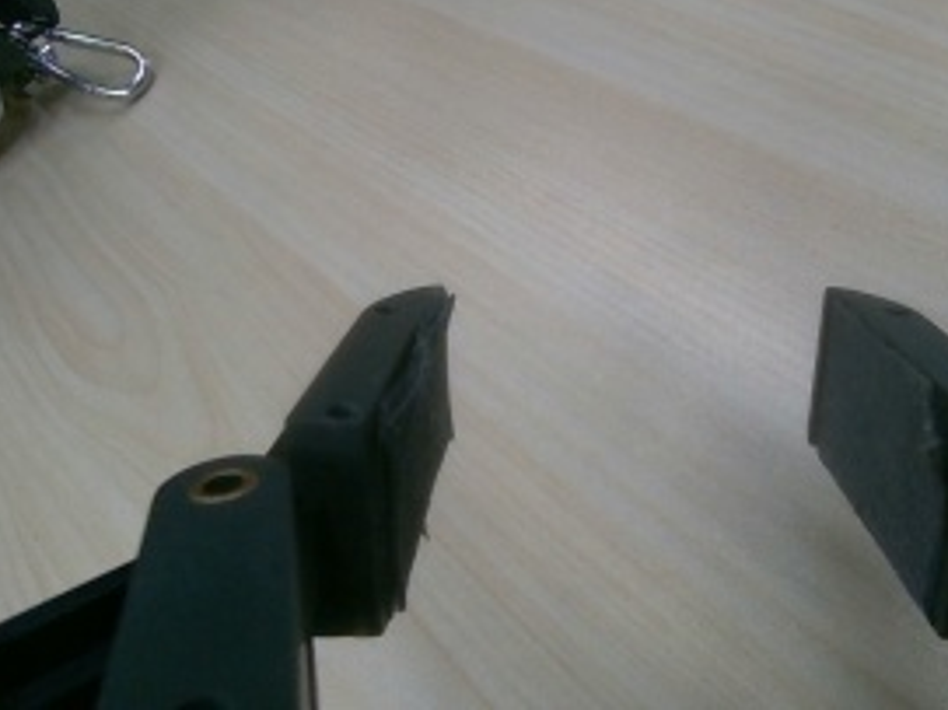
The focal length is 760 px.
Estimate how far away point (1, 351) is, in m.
0.218
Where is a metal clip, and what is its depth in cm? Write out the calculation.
Position in the image: (40, 36)
Edges: (25, 49), (151, 78)
Size in pixels = √((151 − 25)² + (78 − 49)²) = 129 px
Physical size ≈ 4.2 cm
Distance from the camera = focal length × physical size ÷ size in pixels = 760 × 4.2 ÷ 129 = 24.7 cm
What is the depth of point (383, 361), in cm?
8.0
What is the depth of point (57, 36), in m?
0.262
